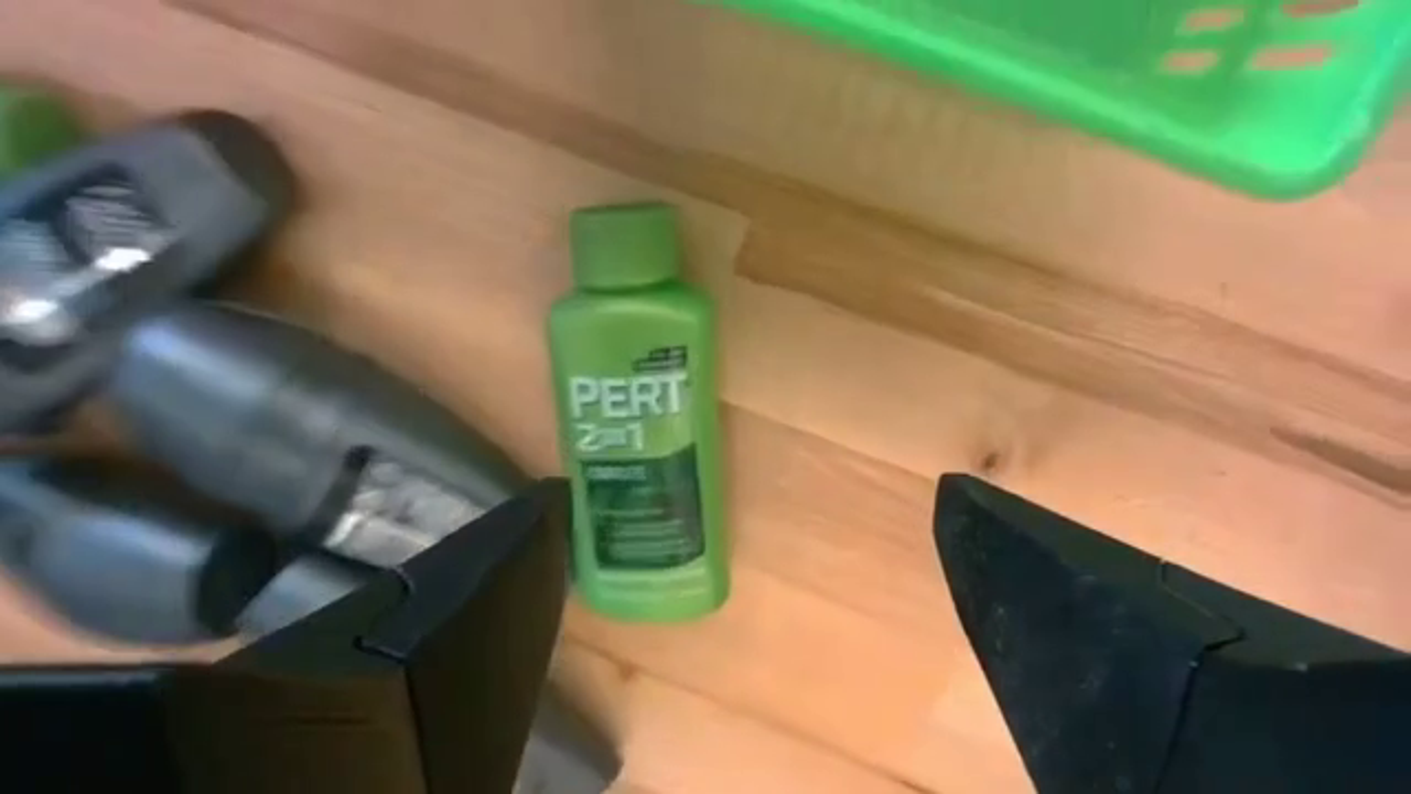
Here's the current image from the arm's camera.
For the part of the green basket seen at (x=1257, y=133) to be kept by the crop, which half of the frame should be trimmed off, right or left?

left

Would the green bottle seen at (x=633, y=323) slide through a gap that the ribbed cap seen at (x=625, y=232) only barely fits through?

no

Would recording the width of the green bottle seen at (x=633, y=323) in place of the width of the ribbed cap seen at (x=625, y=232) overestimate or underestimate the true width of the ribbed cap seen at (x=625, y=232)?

overestimate

